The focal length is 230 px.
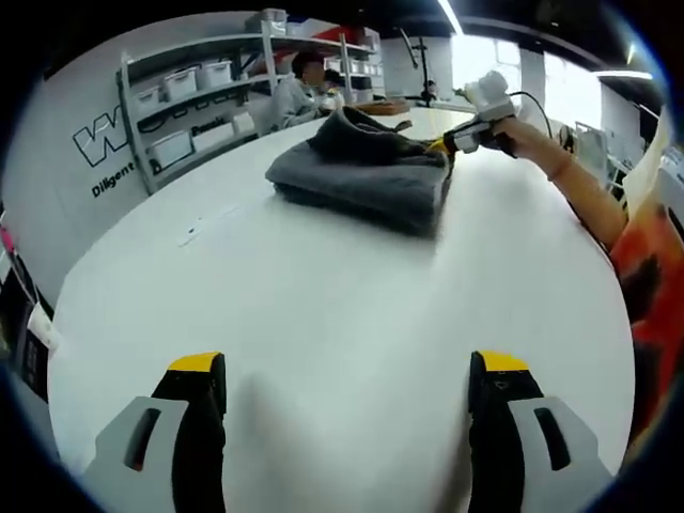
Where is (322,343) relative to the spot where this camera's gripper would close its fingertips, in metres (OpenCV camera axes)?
(-0.014, 0.010, 0.024)

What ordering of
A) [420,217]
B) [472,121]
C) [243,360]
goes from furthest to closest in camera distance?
[472,121]
[420,217]
[243,360]

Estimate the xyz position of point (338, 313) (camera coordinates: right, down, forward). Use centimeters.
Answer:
(-0.6, 4.3, 16.7)

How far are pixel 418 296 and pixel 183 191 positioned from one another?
2.115ft

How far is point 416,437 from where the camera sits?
92 millimetres

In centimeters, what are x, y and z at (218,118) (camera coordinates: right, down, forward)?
(-151.9, -164.4, 200.3)

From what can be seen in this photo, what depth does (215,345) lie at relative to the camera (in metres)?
0.15

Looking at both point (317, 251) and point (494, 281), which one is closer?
point (494, 281)

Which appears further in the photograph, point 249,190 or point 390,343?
point 249,190

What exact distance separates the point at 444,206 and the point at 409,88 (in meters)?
5.55

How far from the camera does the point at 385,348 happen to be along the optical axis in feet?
0.46

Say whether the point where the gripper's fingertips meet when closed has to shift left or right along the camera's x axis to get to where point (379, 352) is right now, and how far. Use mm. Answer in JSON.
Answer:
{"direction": "right", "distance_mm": 25}

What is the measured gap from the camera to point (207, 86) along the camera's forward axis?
1.29 meters

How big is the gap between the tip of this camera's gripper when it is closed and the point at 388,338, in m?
0.04

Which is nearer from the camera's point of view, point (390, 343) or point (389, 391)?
point (389, 391)

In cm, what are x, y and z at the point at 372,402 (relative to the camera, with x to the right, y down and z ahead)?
(1.5, 8.6, 11.4)

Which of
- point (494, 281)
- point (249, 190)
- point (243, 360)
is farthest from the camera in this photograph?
point (249, 190)

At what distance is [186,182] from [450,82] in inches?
225.89

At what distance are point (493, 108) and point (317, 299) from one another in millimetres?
349

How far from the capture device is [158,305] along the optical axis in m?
0.19

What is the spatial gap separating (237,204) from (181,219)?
0.14m

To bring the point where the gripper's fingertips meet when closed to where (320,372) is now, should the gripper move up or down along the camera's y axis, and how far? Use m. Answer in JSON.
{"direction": "down", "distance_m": 0.024}

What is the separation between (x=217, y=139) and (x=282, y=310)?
235.2 cm

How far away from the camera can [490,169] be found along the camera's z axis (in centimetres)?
36.6

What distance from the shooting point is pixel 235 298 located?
0.614ft

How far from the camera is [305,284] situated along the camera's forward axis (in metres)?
0.19

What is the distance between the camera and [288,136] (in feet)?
2.73
